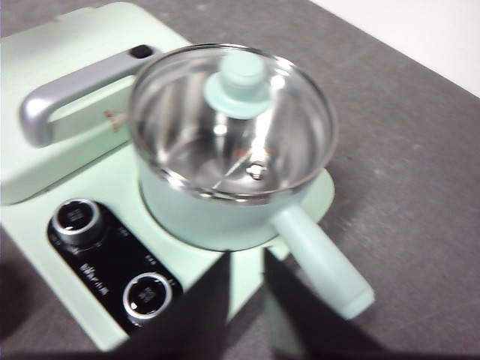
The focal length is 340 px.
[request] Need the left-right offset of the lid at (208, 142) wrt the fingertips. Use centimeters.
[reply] From here, 3.4 centimeters left.
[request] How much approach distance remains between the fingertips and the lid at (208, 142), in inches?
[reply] 7.5 inches from the fingertips.
